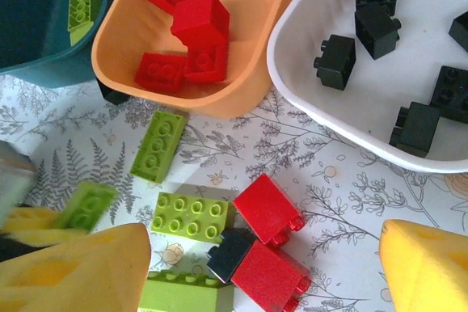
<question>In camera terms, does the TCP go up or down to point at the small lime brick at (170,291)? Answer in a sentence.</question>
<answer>In this camera frame, the fingers aim at the small lime brick at (170,291) once they move down.</answer>
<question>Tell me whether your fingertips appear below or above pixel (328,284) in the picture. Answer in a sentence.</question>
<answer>In the picture, the fingertips are above pixel (328,284).</answer>
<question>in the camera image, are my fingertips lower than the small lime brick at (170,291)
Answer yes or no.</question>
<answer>No.</answer>
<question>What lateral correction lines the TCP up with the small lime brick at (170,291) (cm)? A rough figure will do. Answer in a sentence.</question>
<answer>Relative to the jaws, the side-to-side position of the small lime brick at (170,291) is 6 cm left.</answer>
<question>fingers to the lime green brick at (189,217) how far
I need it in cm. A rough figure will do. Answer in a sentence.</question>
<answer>The Euclidean distance from the gripper fingertips to the lime green brick at (189,217) is 17 cm.</answer>
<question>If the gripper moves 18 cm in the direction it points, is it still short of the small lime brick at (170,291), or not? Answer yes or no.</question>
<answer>No</answer>
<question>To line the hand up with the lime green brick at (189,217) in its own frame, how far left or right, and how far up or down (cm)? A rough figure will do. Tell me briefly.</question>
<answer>Move 6 cm left and 10 cm down.</answer>
